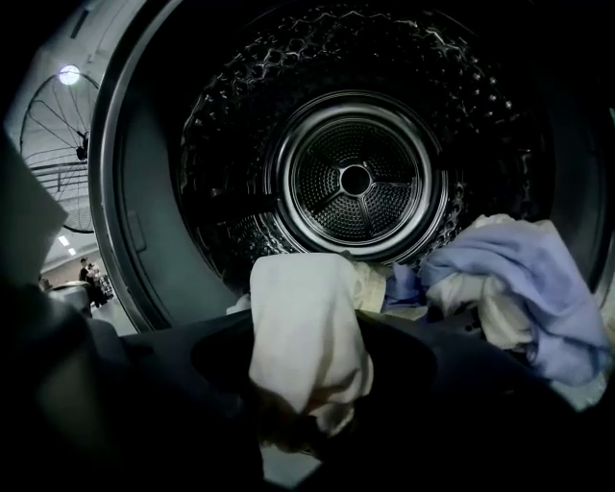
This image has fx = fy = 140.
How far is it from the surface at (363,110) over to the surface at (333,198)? Roughly 30.5 centimetres
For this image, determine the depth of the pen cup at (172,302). Not in the image
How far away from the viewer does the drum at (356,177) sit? Roughly 43.3 centimetres
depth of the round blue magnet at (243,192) Not visible
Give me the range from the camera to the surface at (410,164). Roughly 37.1 centimetres
